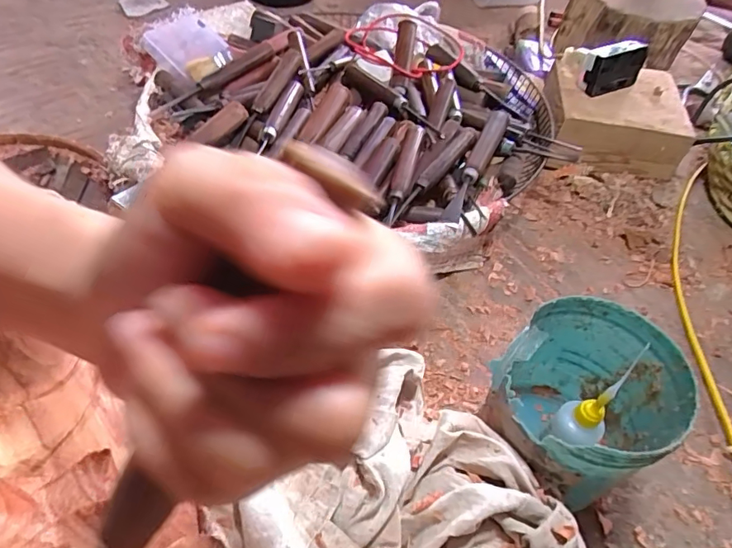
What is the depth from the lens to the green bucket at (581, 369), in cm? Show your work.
Opposite edges: (537, 308), (675, 450)
True span across the view: about 14.0 cm
Apparent span = sqrt((675 - 537)^2 + (450 - 308)^2) = 198 px
Focal length: about 510 px
Distance = focal length * true span / apparent span = 510 * 14.0 / 198 = 36.1 cm
